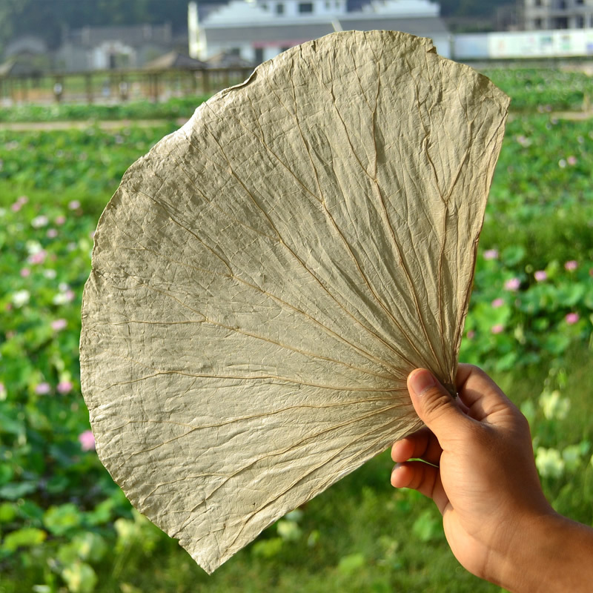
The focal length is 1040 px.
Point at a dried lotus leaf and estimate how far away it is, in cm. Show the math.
Location: (285, 279)
Endpoints: (144, 513), (429, 42)
Size in pixels = √((429 - 144)² + (513 - 42)²) = 551 px
Actual size ≈ 40.0 cm
Depth = focal length · actual size / size in pixels = 1040 · 40.0 / 551 = 75.5 cm
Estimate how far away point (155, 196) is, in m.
0.74
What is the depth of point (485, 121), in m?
0.74
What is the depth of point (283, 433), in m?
0.77
